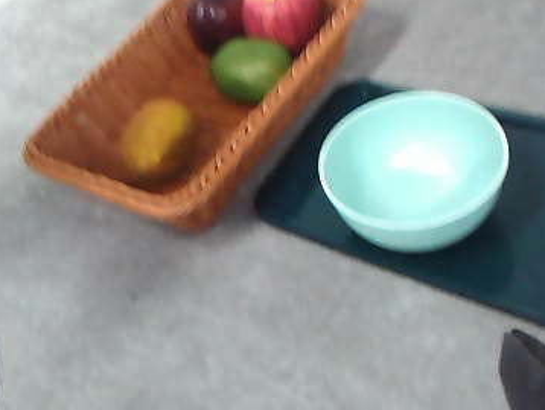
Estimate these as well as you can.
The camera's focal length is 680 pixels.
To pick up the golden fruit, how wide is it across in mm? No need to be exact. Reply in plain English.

The estimated width of the golden fruit is 65 millimetres.

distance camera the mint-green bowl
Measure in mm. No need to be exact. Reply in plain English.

The distance from the camera to the mint-green bowl is 497 millimetres.

